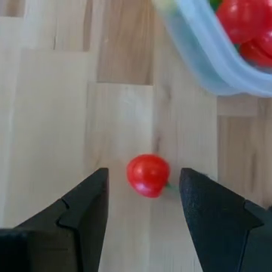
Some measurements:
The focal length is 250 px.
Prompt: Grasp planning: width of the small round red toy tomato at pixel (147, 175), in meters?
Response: About 0.024 meters.

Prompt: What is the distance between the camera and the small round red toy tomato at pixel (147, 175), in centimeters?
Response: Approximately 13.4 centimeters.

